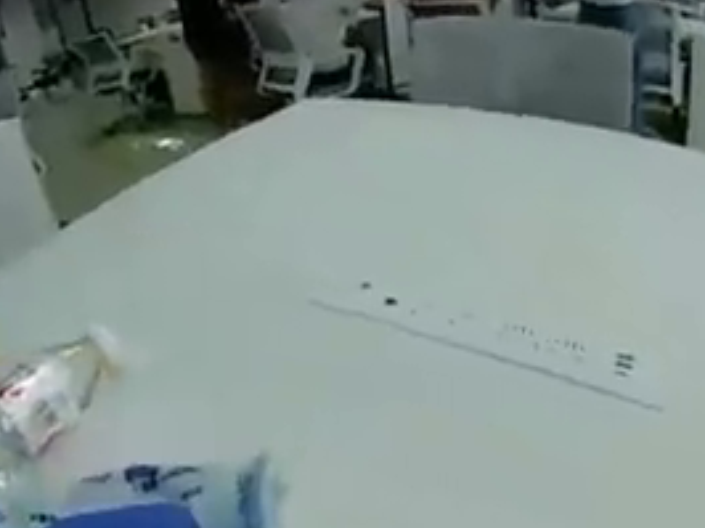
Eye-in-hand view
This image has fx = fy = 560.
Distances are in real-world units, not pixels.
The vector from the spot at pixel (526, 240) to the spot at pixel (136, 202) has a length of 0.522 meters.
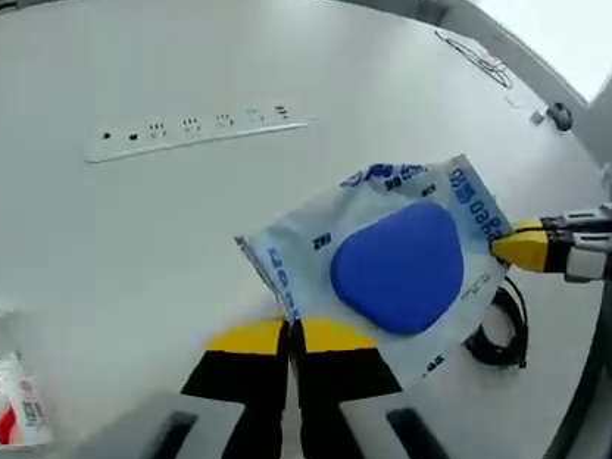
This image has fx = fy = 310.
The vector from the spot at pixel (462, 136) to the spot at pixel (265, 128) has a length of 0.403 meters.
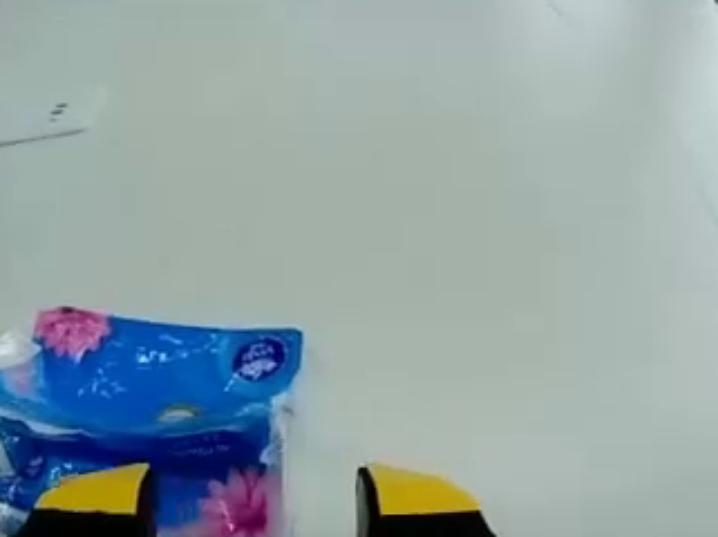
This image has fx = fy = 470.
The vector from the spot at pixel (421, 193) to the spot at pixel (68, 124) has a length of 0.267 meters.
